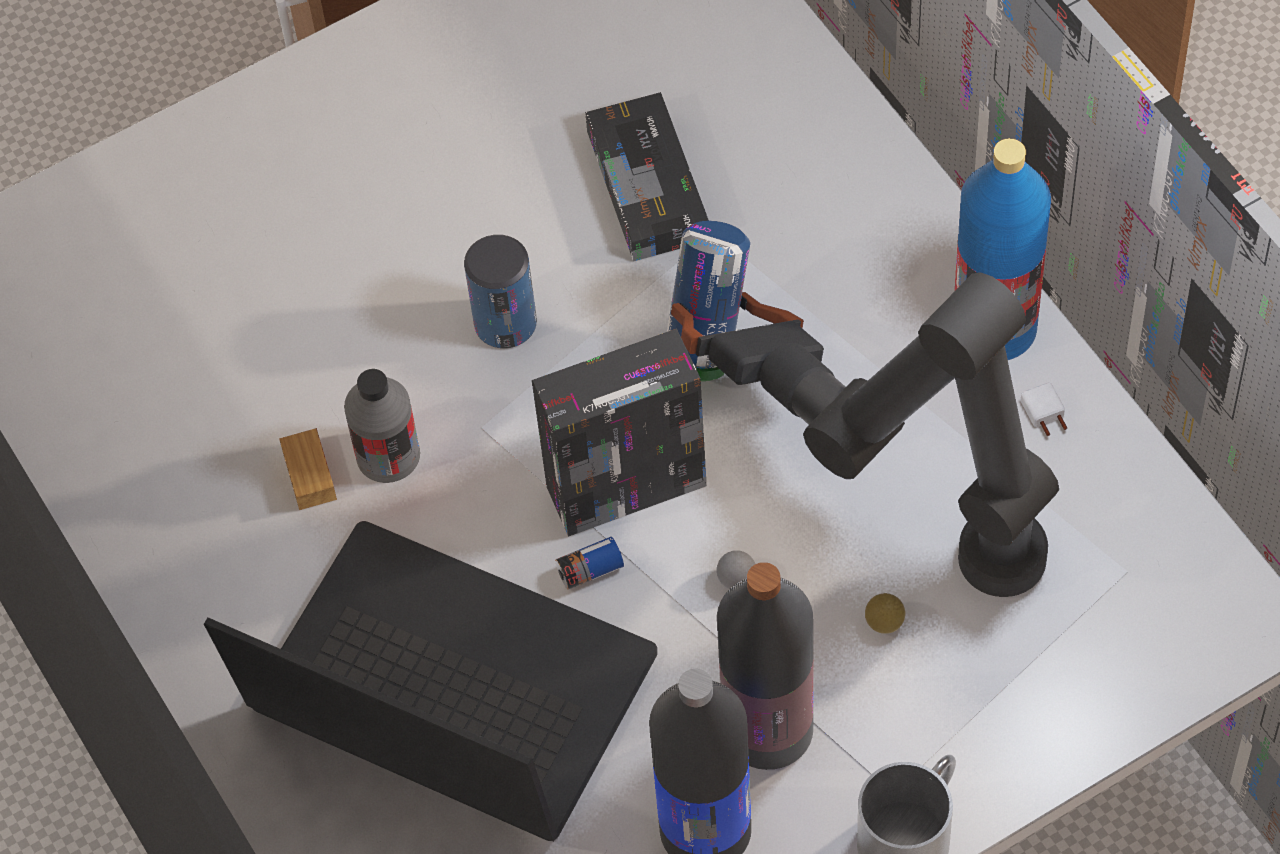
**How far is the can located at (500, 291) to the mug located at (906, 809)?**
Approximately 0.67 metres

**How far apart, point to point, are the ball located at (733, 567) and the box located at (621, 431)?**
Approximately 0.18 metres

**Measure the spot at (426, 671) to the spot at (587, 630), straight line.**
Approximately 0.16 metres

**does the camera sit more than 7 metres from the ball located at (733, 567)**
No

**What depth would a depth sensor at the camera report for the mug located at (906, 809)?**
Approximately 3.16 metres

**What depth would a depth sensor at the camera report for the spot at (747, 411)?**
Approximately 3.40 metres

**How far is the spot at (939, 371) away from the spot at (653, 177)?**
Approximately 0.59 metres

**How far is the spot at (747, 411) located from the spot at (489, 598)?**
Approximately 0.34 metres

